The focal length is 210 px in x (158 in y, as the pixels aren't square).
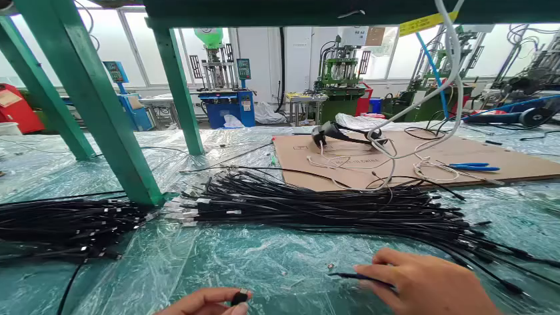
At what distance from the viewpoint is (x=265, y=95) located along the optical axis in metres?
4.49

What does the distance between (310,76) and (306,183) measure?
13.575 ft

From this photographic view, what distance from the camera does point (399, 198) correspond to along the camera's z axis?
16.85 inches

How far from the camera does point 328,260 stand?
295 mm

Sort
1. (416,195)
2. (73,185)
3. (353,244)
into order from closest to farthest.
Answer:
(353,244) < (416,195) < (73,185)

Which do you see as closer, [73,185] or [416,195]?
[416,195]

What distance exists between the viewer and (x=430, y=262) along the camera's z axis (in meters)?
0.18

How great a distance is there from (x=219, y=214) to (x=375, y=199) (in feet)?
1.03

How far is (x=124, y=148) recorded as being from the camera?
1.117 feet

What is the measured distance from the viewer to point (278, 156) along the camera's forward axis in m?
0.71

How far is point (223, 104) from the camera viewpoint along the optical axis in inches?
141.66

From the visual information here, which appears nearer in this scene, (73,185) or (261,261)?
(261,261)

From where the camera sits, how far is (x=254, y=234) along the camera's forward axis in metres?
0.35

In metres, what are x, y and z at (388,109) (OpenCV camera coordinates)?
(2.469, -1.449, 4.866)

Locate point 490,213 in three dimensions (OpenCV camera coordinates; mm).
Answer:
(420, 150, 411)

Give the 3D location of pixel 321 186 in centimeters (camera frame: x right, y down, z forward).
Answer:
(9.9, 9.3, 49.2)

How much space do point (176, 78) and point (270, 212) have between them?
0.54 m

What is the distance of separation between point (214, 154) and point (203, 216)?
1.330 feet

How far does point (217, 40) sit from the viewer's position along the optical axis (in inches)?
105.82

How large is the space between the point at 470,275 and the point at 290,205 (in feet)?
0.91

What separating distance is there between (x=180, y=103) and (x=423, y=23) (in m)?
0.61

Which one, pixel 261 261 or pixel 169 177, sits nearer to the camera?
pixel 261 261

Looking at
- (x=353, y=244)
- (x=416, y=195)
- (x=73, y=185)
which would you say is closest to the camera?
(x=353, y=244)
